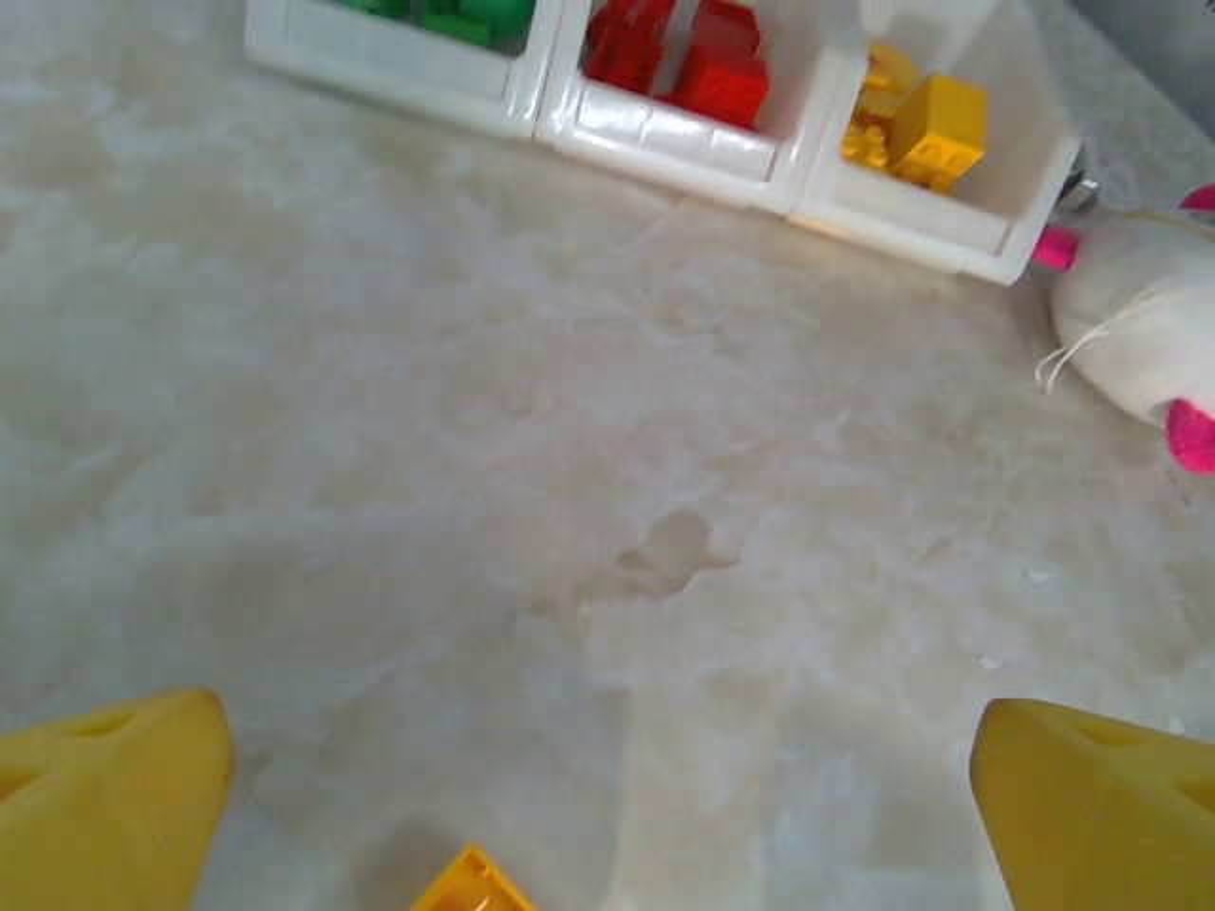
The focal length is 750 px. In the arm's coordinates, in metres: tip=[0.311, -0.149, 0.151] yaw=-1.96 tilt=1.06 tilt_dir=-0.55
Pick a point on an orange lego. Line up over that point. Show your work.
Orange lego: pixel (471, 885)
Spot straight below the gripper: (469, 839)
Gap right in the image ≈ 0.003 m
Gap up in the image ≈ -0.010 m
Image right, in the arm's axes = (cos(yaw), sin(yaw)) = (cos(-1.96), sin(-1.96)) = (-0.379, -0.925)
Image up, in the arm's axes = (-sin(yaw), cos(yaw)) = (0.925, -0.379)
Move = gap right × image right + gap up × image up = 0.003 × (-0.379, -0.925) + (-0.010) × (0.925, -0.379) = (-0.010, 0.001) m
New position = tip + move = (0.311, -0.149) + (-0.010, 0.001) = (0.301, -0.148) m
Distance to move = √((-0.010)² + 0.001²) = 0.010 m
Lined up to begin with (within 0.02 m)? 0.010 < 0.02, so yes
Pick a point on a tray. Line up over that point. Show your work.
Tray: pixel (665, 156)
Spot straight below the gripper: (469, 839)
Gap right in the image ≈ 0.055 m
Gap up in the image ≈ 0.270 m
Image right, in the arm's axes = (cos(yaw), sin(yaw)) = (cos(-1.96), sin(-1.96)) = (-0.379, -0.925)
Image up, in the arm's axes = (-sin(yaw), cos(yaw)) = (0.925, -0.379)
Move = gap right × image right + gap up × image up = 0.055 × (-0.379, -0.925) + 0.270 × (0.925, -0.379) = (0.229, -0.153) m
New position = tip + move = (0.311, -0.149) + (0.229, -0.153) = (0.540, -0.302) m
Distance to move = √(0.229² + (-0.153)²) = 0.275 m
Lined up to begin with (within 0.02 m)? 0.275 ≥ 0.02, so no
